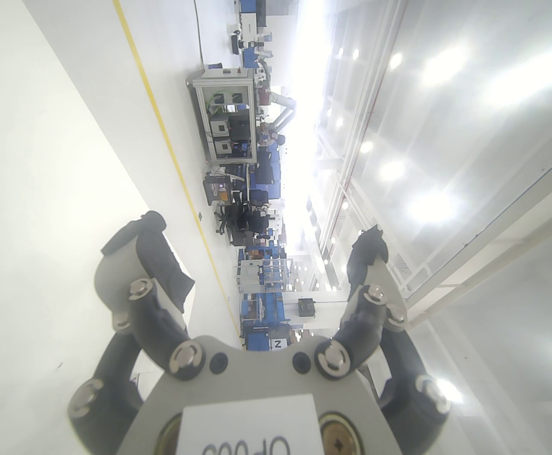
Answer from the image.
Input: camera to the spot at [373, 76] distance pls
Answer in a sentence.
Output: The camera is separated from the spot at [373, 76] by 442 centimeters.
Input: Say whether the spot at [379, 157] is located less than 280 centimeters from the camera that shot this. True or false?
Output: false
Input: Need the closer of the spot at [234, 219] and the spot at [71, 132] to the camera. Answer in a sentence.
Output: Of the spot at [234, 219] and the spot at [71, 132], the lower depth value goes to the spot at [71, 132].
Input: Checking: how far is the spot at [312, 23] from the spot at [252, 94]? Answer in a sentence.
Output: The estimated distance from the spot at [252, 94] to the spot at [312, 23] is 393 centimeters.
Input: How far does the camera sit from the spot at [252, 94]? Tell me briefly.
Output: The camera depth at the spot at [252, 94] is 280 centimeters.
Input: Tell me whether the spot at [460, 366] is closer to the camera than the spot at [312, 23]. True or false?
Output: true
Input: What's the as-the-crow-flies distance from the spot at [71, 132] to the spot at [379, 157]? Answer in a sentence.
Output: The spot at [379, 157] lies at a distance from the spot at [71, 132] of about 549 centimeters.
